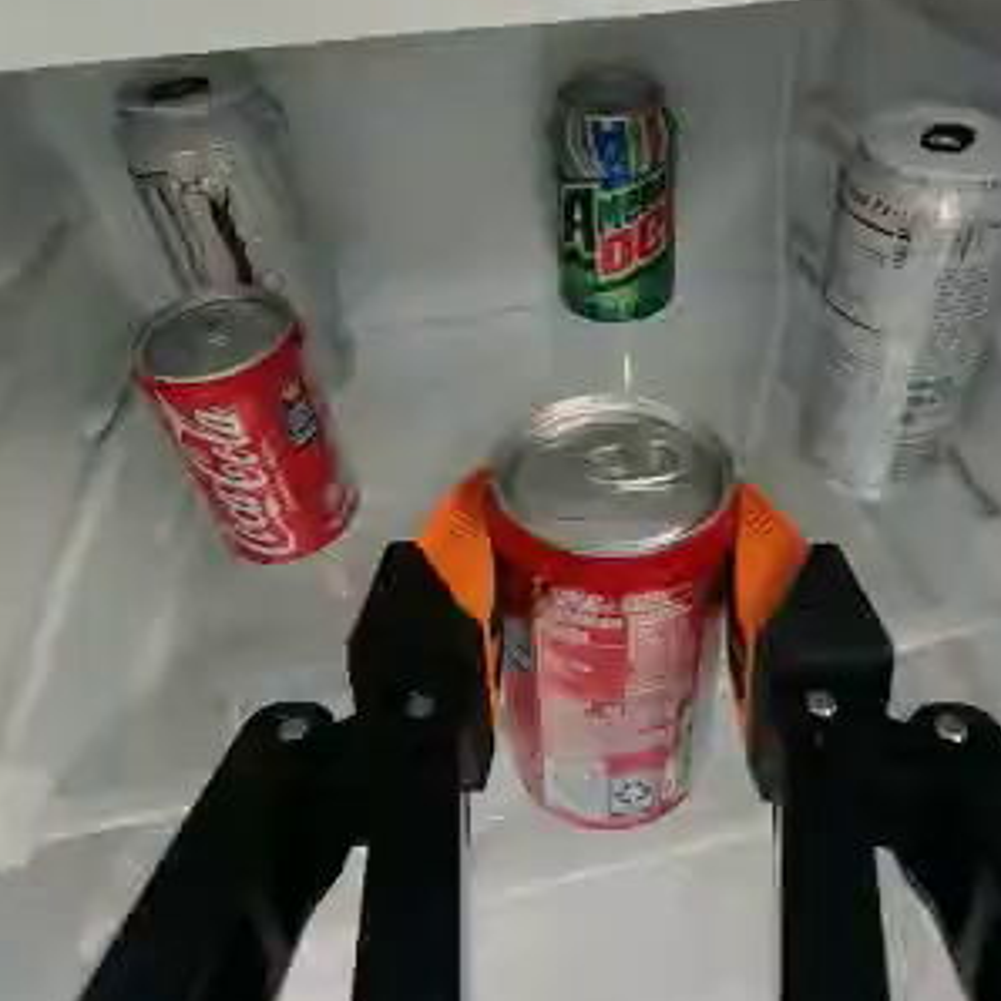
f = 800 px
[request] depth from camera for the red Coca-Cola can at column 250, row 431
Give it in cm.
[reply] 29.2 centimeters.
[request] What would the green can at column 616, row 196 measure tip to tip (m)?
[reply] 0.135 meters.
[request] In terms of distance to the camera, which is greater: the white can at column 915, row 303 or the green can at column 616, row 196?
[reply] The green can.
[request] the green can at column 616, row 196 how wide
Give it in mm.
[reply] 61 millimeters.
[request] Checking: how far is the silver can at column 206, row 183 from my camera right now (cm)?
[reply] 32.8 centimeters.
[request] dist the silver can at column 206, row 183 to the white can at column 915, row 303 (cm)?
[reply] 28.5 centimeters.
